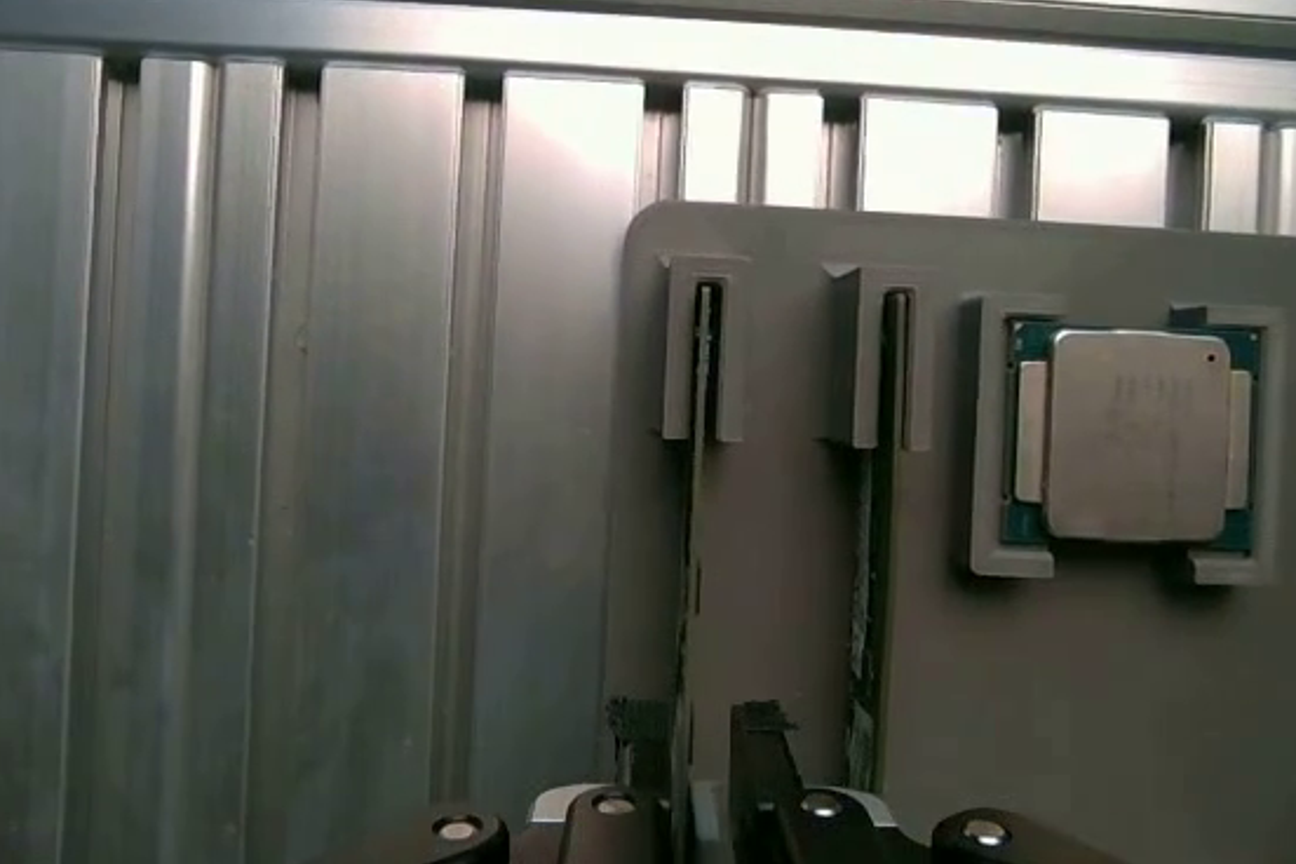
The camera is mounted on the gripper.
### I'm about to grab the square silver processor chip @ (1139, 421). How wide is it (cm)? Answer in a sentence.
From the image, the width of the square silver processor chip @ (1139, 421) is estimated at 4 centimeters.

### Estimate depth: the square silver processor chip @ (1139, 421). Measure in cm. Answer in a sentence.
In camera coordinates, the square silver processor chip @ (1139, 421) has a depth of 19 centimeters.

